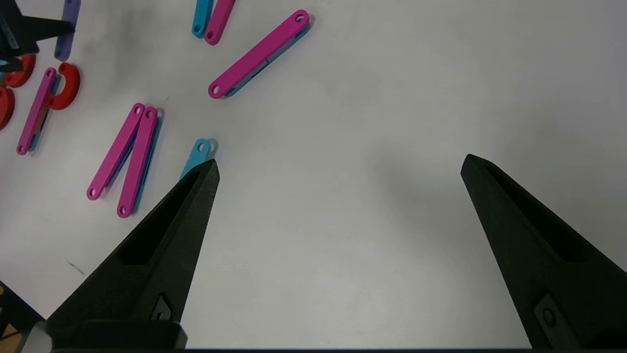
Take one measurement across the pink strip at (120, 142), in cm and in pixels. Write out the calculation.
Physical size ≈ 13.0 cm
Edge pixels: (90, 200), (142, 104)
Size in pixels = √((142 − 90)² + (200 − 104)²) = 109 px
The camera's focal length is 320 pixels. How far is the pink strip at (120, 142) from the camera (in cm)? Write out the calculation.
Distance from the camera = focal length × physical size ÷ size in pixels = 320 × 13.0 ÷ 109 = 38.2 cm
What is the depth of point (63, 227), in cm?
40.0
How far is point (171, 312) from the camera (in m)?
0.085
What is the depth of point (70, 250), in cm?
38.9
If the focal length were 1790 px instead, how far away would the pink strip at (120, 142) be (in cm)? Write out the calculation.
Distance from the camera = focal length × physical size ÷ size in pixels = 1790 × 13.0 ÷ 109 = 213.5 cm
